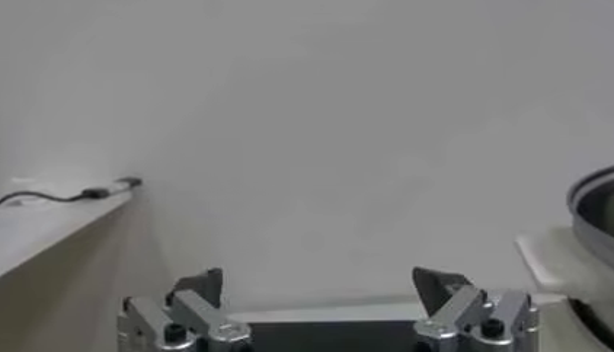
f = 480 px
Seen from the camera, pixel (440, 205) lies at a depth of 648 mm.
The range from the camera to pixel (322, 294) is 700 mm.
Pixel (392, 316) is at a depth of 650 mm.
From the lens, pixel (605, 88) is about 587 mm away.
Relative to the camera, pixel (333, 226) sits at a depth of 676 mm.
The picture puts pixel (104, 307) at a depth of 757 mm.
